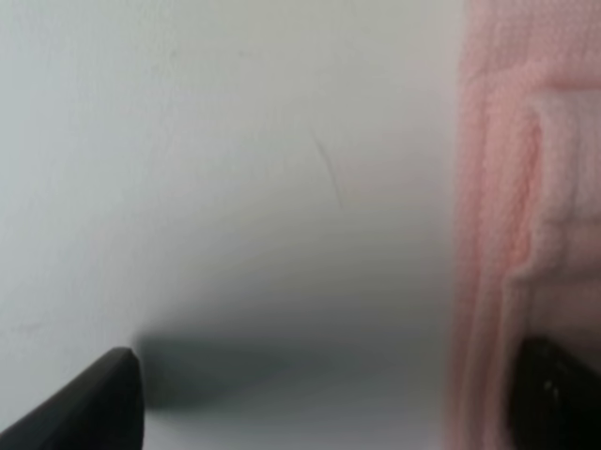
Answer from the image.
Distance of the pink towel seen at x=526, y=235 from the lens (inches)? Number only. 4.1
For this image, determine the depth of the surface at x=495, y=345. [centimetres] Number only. 11.3
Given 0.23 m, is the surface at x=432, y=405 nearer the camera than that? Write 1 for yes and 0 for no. 1
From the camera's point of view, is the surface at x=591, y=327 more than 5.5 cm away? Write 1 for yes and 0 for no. 1
